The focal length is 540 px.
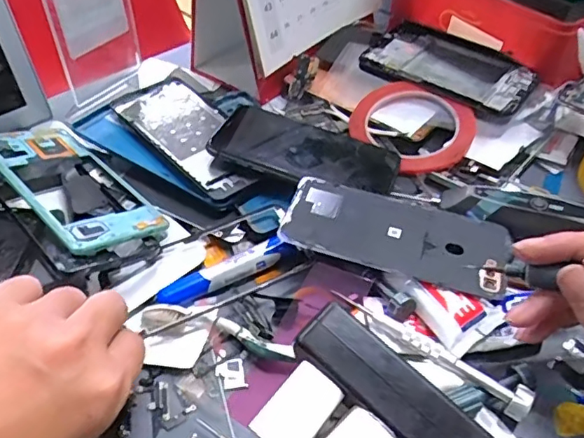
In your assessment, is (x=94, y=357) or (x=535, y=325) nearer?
(x=94, y=357)

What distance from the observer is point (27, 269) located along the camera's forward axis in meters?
0.356

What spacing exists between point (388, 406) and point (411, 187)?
224 millimetres

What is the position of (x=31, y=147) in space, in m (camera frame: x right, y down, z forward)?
(-0.208, -0.057, 0.429)

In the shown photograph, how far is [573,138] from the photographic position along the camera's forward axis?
1.603ft

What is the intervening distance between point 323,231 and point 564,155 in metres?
0.245

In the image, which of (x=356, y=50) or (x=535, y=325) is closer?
(x=535, y=325)

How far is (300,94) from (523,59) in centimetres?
23.4

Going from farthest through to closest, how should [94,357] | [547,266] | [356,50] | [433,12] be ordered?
[433,12], [356,50], [547,266], [94,357]

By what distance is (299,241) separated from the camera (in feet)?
1.184

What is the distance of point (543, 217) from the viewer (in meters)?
0.382

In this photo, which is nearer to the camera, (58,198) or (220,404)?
(220,404)

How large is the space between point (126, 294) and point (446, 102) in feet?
1.046

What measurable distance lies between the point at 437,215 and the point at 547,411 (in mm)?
142

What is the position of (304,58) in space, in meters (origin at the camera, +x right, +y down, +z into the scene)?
(0.012, -0.155, 0.520)

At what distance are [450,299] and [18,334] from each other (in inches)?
9.60

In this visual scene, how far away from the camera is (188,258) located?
0.385 m

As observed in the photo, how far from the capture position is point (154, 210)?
1.307 feet

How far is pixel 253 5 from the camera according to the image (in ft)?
1.569

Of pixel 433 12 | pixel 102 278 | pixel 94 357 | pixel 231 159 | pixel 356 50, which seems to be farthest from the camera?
pixel 433 12

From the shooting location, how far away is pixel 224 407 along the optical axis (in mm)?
313

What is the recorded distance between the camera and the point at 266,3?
49.1 cm

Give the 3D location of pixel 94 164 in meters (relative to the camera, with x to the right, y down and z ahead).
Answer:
(-0.162, -0.045, 0.442)
